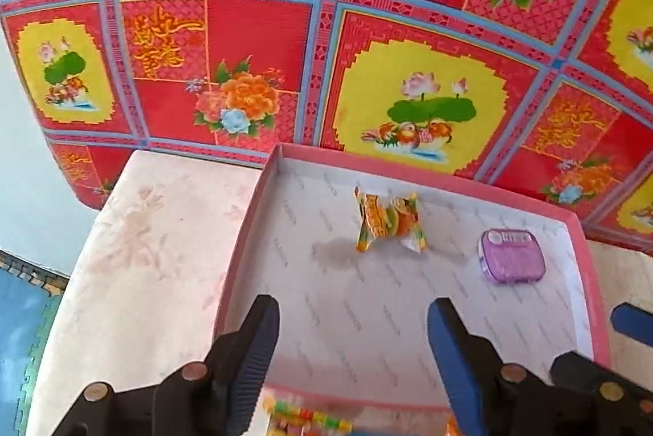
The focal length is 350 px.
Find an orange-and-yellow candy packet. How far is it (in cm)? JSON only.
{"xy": [391, 221], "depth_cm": 24.6}
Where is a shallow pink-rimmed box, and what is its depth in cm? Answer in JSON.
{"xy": [243, 247], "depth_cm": 21.4}
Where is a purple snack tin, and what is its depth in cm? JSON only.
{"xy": [512, 257], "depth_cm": 25.3}
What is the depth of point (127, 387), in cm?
16.0
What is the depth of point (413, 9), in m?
0.169
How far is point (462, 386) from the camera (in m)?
0.077
